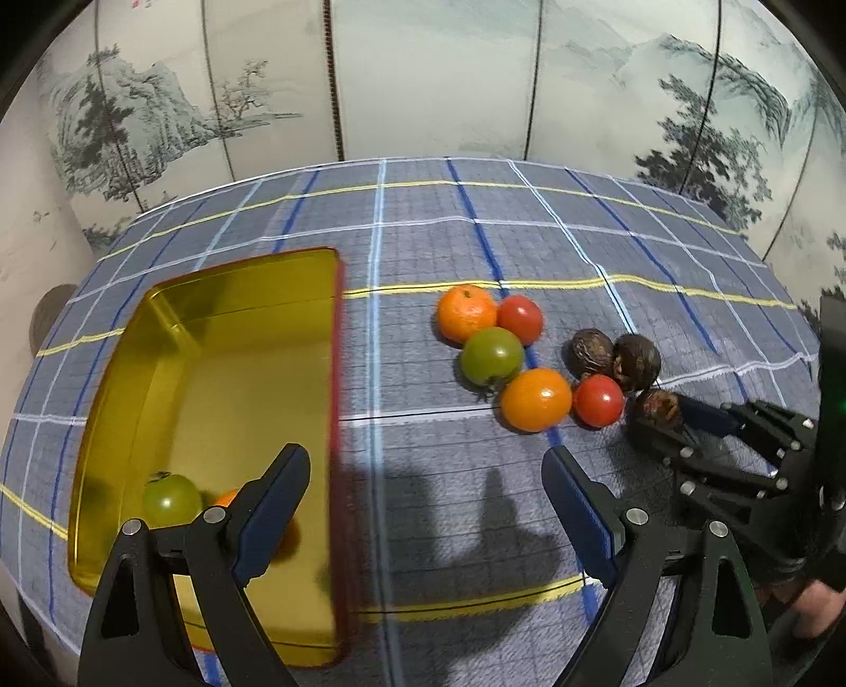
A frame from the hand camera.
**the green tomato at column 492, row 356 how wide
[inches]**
around 1.4 in

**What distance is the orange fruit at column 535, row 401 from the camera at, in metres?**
around 0.160 m

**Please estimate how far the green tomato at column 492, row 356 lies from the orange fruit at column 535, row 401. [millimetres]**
around 35 mm

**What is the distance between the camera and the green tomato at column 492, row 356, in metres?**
around 0.174 m

